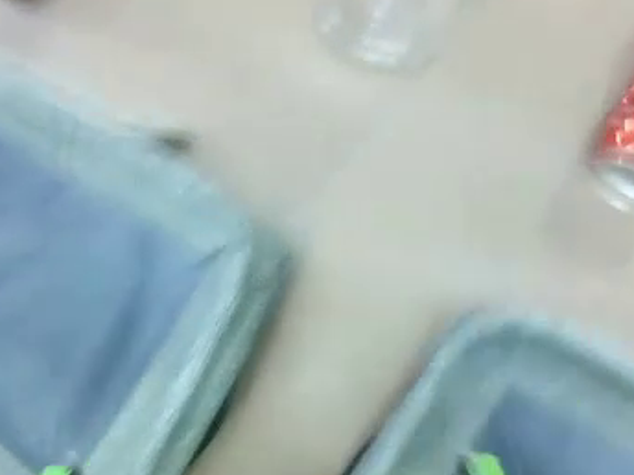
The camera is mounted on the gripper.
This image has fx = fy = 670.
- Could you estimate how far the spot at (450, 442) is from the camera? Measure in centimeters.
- roughly 31.3 centimeters
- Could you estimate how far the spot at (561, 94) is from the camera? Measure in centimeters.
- roughly 34.5 centimeters
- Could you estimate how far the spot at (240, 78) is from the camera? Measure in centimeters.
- roughly 36.1 centimeters
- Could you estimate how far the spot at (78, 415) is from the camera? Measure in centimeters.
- roughly 33.7 centimeters
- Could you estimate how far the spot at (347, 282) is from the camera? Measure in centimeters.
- roughly 34.0 centimeters
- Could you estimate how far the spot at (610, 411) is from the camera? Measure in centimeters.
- roughly 30.7 centimeters
